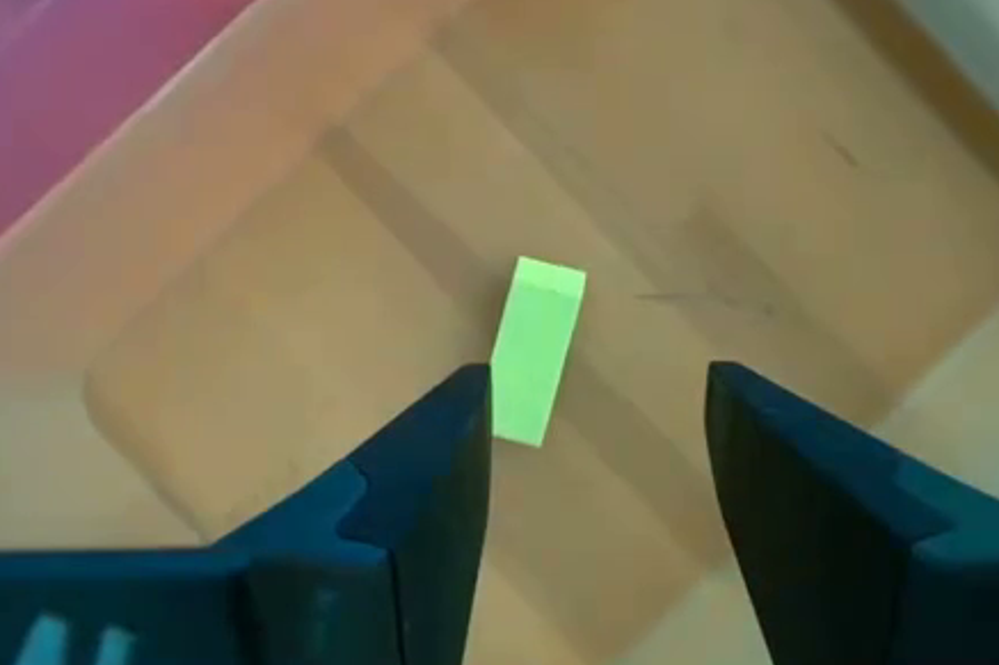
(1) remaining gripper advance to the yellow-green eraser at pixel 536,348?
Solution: 3 inches.
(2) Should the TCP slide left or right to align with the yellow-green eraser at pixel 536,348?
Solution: Left.
